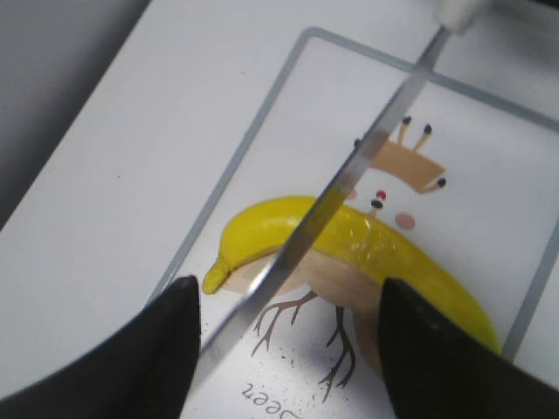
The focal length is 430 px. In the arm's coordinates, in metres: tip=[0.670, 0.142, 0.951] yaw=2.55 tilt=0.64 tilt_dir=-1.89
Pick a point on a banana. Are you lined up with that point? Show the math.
Banana: at (355, 239)
Where the gripper would land, going straight down: (334, 312)
Error right in the picture: about 0.015 m
Error up in the picture: about 0.044 m
Picture right, in the arm's axes = (cos(yaw), sin(yaw)) = (cos(2.55), sin(2.55)) = (-0.830, 0.558)
Picture up, in the arm's axes = (-sin(yaw), cos(yaw)) = (-0.558, -0.830)
Move = error right * picture right + error up * picture up = 0.015 * (-0.830, 0.558) + 0.044 * (-0.558, -0.830) = (-0.037, -0.028) m
Goal = tip + move = (0.670, 0.142) + (-0.037, -0.028) = (0.633, 0.114) m
Length of the move = sqrt((-0.037)^2 + (-0.028)^2) = 0.046 m
Lined up (within 0.02 m)? 0.046 >= 0.02, so no
